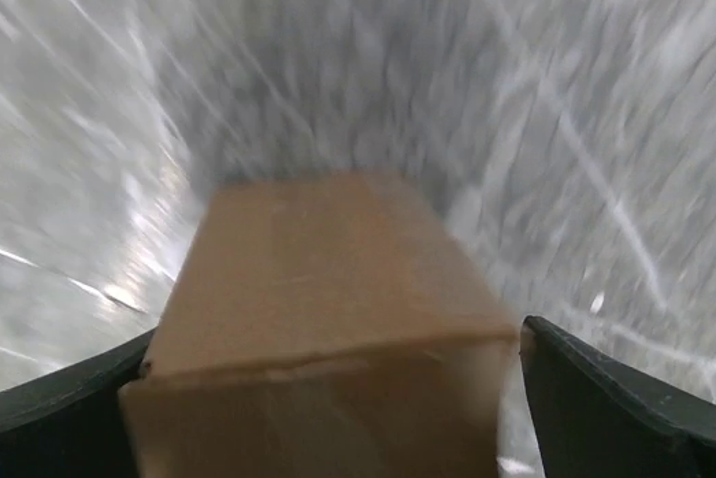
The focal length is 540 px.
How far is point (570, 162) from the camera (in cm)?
19.7
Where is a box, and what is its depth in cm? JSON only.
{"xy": [311, 414], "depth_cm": 8.7}
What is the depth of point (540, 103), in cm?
18.7
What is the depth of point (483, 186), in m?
0.196
